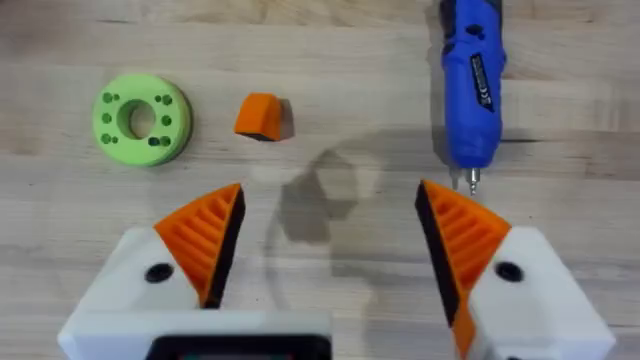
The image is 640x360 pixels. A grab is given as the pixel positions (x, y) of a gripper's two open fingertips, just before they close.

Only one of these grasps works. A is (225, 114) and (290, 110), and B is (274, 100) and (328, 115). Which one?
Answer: A

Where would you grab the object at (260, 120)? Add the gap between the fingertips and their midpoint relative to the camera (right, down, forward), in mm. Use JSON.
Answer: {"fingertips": [[232, 113], [284, 115]], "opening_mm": 43, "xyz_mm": [-54, -49, 300]}

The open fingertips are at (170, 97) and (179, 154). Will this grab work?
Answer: No

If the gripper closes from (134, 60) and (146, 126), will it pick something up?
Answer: Yes

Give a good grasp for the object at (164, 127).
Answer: [[147, 118], [158, 67]]

